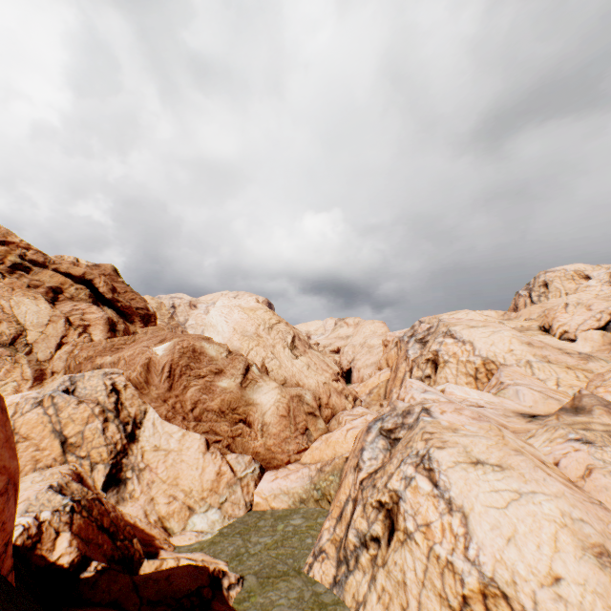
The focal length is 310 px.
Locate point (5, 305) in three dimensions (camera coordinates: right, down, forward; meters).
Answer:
(-29.04, 0.05, 29.55)

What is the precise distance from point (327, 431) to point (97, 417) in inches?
783

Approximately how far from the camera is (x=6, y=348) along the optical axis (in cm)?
2750

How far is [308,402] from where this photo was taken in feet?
103

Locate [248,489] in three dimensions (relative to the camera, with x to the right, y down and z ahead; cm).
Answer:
(-441, 1426, 2370)

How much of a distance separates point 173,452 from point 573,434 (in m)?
25.2

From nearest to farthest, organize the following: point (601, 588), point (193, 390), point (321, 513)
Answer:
point (601, 588) < point (321, 513) < point (193, 390)

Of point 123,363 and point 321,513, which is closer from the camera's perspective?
point 321,513

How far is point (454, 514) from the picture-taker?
1023cm

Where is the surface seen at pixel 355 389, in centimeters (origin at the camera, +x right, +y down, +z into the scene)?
(983, 1639, 5994)

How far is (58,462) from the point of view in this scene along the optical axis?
2050 centimetres

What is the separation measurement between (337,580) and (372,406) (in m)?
29.7

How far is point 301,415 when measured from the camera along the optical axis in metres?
29.8

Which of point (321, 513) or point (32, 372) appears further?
point (32, 372)

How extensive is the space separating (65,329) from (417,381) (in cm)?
3542

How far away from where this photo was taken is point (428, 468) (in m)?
11.8

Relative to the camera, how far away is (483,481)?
10602 mm

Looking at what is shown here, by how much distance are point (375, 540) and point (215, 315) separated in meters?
32.6

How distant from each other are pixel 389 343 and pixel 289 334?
32.5m

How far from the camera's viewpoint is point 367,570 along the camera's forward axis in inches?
476

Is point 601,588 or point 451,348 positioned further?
point 451,348

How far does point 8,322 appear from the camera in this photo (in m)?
29.0

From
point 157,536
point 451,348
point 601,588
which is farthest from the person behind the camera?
point 451,348
